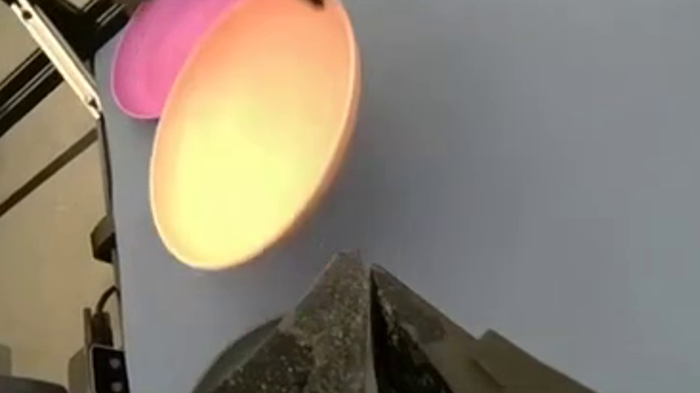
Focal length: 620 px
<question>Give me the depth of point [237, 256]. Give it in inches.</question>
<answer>14.0 in</answer>
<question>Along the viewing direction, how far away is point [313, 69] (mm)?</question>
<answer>387 mm</answer>
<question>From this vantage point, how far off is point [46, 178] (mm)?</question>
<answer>2289 mm</answer>
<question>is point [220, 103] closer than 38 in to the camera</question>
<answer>Yes</answer>
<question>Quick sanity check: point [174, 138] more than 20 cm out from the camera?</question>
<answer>Yes</answer>
